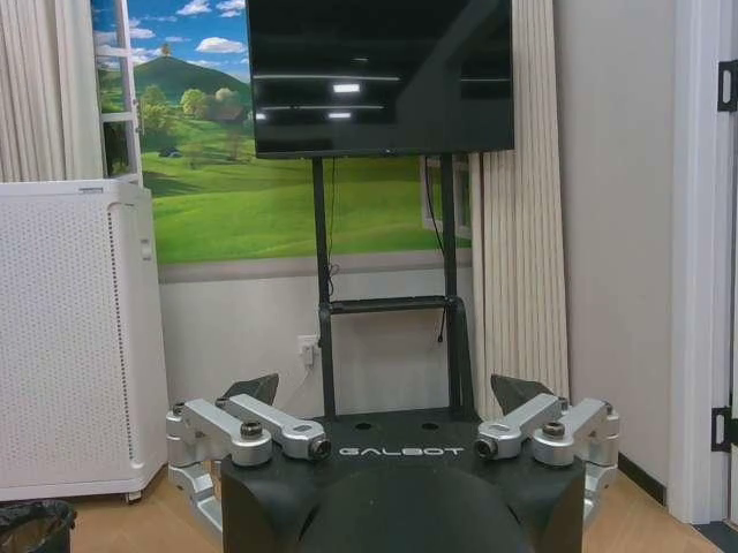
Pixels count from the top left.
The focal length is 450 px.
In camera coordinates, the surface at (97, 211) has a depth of 137.0 centimetres.
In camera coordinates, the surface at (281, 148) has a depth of 161.9 centimetres.
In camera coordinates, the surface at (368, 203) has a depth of 190.7 centimetres.
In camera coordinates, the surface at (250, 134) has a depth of 186.1 centimetres.
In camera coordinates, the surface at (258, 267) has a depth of 191.9 centimetres.
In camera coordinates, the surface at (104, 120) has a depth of 183.8 centimetres.
